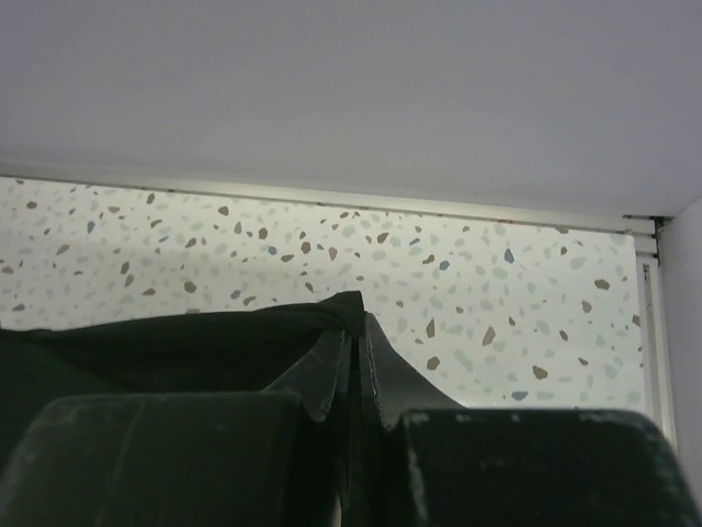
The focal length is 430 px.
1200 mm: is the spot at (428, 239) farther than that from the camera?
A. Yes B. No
B. No
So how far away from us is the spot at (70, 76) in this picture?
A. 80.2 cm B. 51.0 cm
B. 51.0 cm
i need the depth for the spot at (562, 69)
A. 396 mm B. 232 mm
A. 396 mm
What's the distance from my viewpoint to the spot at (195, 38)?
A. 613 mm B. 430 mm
B. 430 mm
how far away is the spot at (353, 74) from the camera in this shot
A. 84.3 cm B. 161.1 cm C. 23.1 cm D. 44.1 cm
D. 44.1 cm
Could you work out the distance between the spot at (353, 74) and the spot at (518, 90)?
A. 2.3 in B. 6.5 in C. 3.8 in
B. 6.5 in
